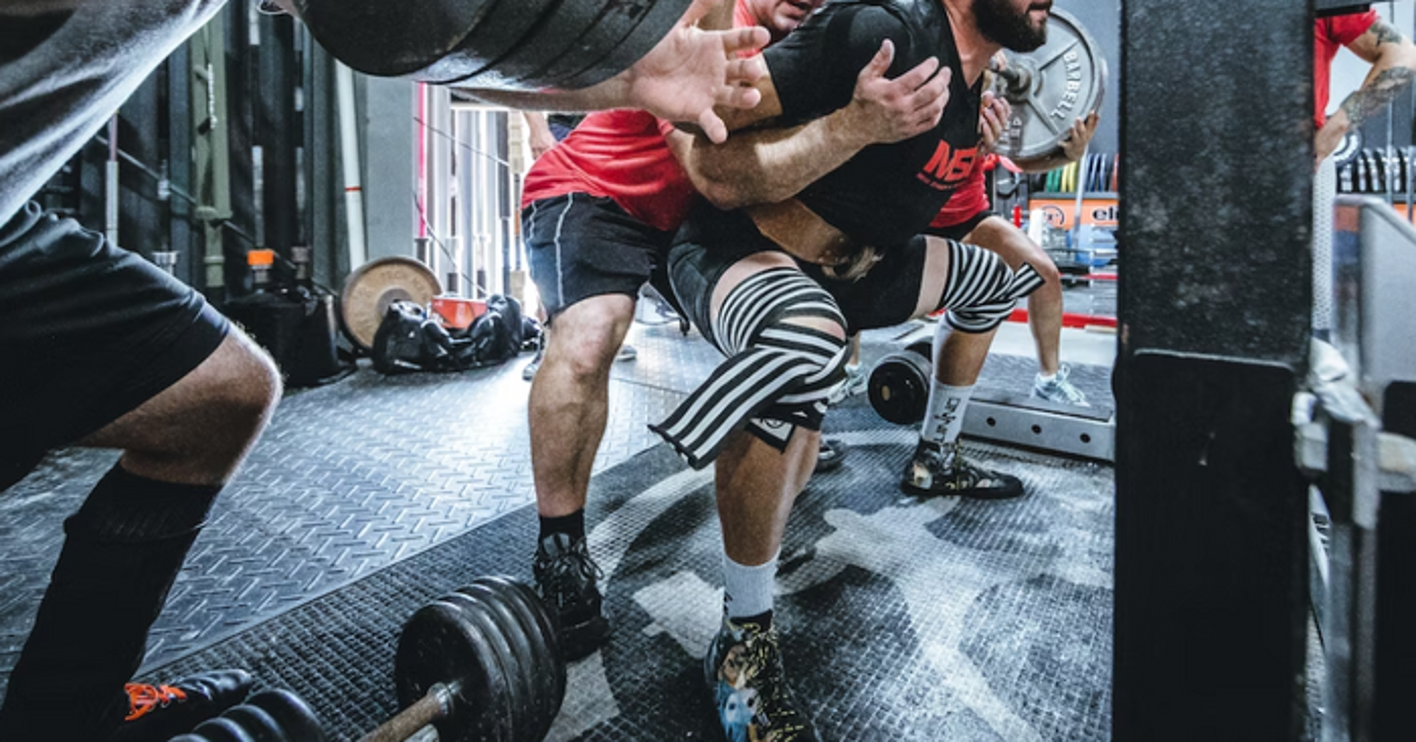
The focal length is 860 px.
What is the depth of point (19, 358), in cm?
96.7
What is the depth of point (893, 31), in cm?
134.1
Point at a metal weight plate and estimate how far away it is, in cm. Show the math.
Pixel: (1050, 89)
Opposite edges: (1016, 162), (1081, 25)
Size in the image = √((1081 - 1016)² + (162 - 25)²) = 152 px
Physical size ≈ 39.4 cm
Distance = focal length · physical size / size in the image = 860 · 39.4 / 152 = 222.9 cm
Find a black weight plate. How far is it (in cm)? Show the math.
Pixel: (547, 639)
Opposite edges: (510, 579), (559, 712)
Size in the image = √((559 - 510)² + (712 - 579)²) = 142 px
Physical size ≈ 19.1 cm
Distance = focal length · physical size / size in the image = 860 · 19.1 / 142 = 115.7 cm
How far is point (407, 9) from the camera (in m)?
0.76
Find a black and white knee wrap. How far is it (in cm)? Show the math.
Pixel: (763, 368)
Opposite edges: (690, 464), (820, 288)
Size in the image = √((820 - 690)² + (464 - 288)²) = 219 px
Physical size ≈ 31.4 cm
Distance = focal length · physical size / size in the image = 860 · 31.4 / 219 = 123.3 cm
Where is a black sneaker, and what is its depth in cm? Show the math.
Pixel: (571, 593)
Opposite edges: (555, 534), (587, 654)
Size in the image = √((587 - 555)² + (654 - 534)²) = 124 px
Physical size ≈ 21.1 cm
Distance = focal length · physical size / size in the image = 860 · 21.1 / 124 = 146.3 cm
